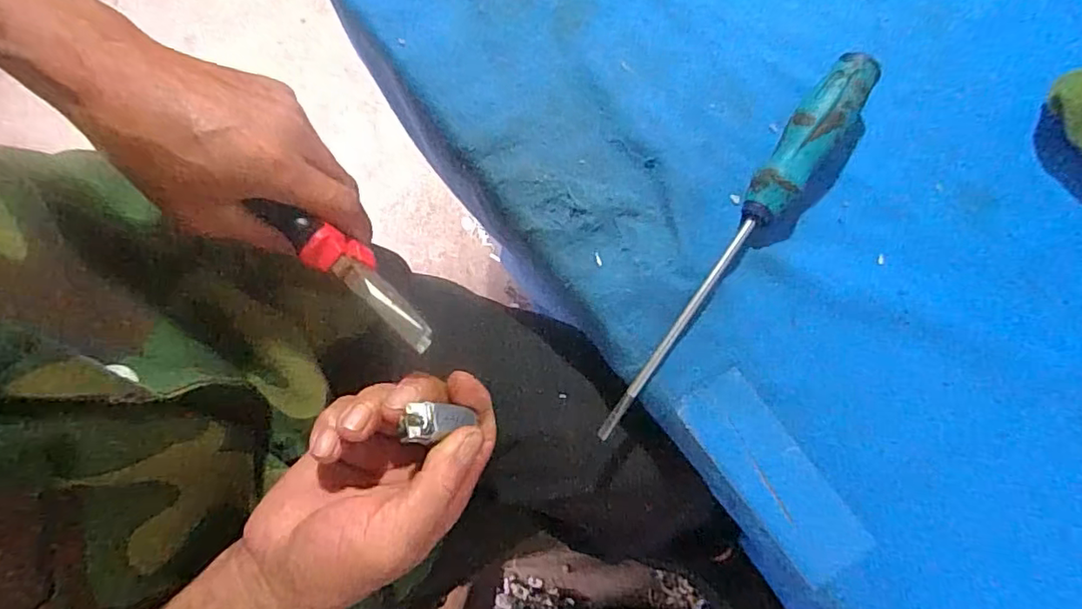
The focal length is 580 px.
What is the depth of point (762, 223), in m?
0.303
